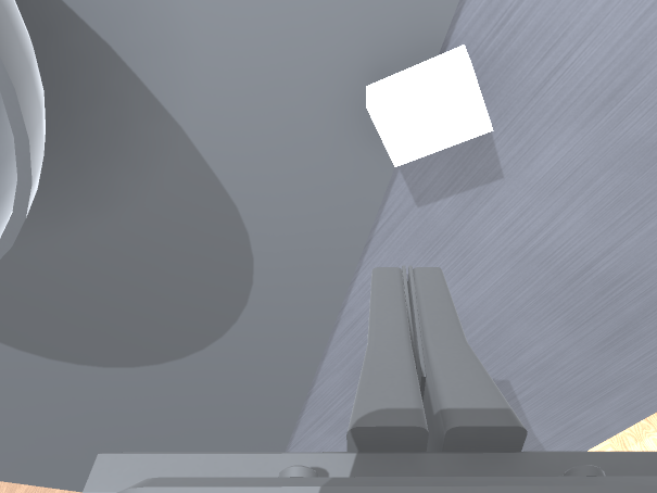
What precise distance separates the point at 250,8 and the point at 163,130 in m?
0.048

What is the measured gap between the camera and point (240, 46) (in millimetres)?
147

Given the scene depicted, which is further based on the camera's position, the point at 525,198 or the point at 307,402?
the point at 307,402

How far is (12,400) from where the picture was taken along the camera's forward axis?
268mm

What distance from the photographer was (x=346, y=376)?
0.806ft

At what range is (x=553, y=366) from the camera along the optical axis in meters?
0.234

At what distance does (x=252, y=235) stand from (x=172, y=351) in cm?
7.9

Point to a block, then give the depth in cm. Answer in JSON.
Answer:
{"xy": [428, 106], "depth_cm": 14.2}

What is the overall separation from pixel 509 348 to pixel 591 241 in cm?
6.3

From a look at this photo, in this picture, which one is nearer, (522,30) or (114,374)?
(522,30)

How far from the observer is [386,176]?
6.77 inches

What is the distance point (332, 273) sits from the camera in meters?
0.201

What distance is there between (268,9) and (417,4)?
39 millimetres

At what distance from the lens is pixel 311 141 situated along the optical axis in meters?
0.165

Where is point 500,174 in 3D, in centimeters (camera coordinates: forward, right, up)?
(17.1, 5.6, 2.3)

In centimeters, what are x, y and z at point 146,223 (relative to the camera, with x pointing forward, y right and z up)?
(19.1, -6.4, 0.8)

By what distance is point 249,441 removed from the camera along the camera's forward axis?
283 millimetres
